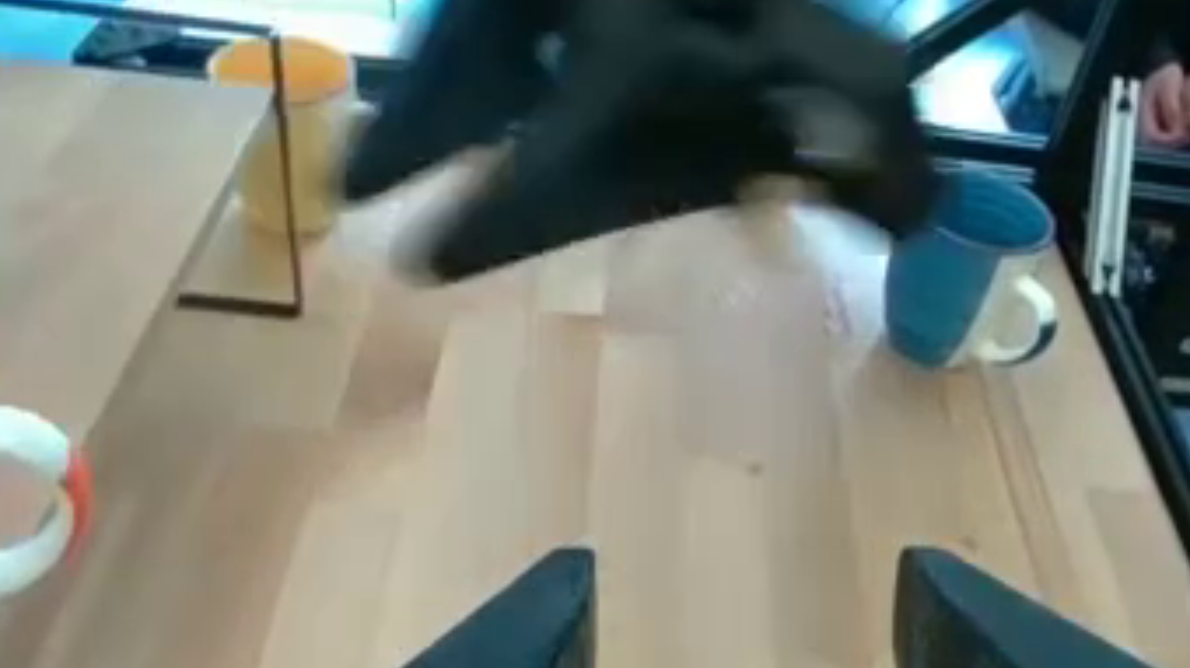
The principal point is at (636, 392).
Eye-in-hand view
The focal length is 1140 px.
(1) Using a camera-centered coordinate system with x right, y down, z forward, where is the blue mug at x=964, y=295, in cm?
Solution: (18.9, -5.6, 65.2)
